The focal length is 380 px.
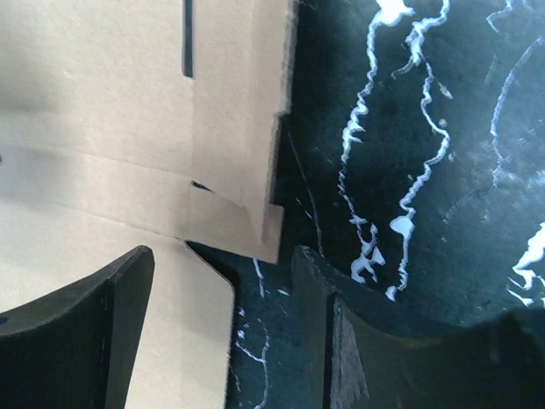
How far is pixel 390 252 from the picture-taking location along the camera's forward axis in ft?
0.46

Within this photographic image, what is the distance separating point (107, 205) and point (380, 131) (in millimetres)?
126

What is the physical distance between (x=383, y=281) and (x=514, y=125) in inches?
2.62

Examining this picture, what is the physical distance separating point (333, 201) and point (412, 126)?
36mm

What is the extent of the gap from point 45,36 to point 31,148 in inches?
2.20

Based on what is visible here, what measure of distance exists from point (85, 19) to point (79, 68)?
2.0cm

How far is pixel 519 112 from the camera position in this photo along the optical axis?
4.43 inches

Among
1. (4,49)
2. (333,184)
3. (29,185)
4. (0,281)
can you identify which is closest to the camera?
(333,184)

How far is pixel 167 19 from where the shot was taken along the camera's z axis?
132 mm

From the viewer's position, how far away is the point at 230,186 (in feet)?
0.49

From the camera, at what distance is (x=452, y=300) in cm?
14.0

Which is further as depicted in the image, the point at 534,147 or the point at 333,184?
the point at 333,184

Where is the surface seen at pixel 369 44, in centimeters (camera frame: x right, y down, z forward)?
(2.9, -4.8, 11.7)

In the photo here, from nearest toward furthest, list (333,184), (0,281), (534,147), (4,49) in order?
(534,147)
(333,184)
(4,49)
(0,281)

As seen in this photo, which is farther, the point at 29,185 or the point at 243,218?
the point at 29,185

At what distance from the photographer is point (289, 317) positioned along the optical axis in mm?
168

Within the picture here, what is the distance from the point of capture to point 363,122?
0.415 ft

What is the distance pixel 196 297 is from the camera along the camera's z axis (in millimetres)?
179

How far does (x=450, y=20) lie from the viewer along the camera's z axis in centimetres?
10.9

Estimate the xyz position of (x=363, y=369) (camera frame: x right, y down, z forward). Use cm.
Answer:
(1.7, 3.1, 7.2)

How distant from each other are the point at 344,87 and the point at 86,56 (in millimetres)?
103

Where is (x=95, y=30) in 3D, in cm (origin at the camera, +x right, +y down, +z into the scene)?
(-6.9, -6.8, 14.3)
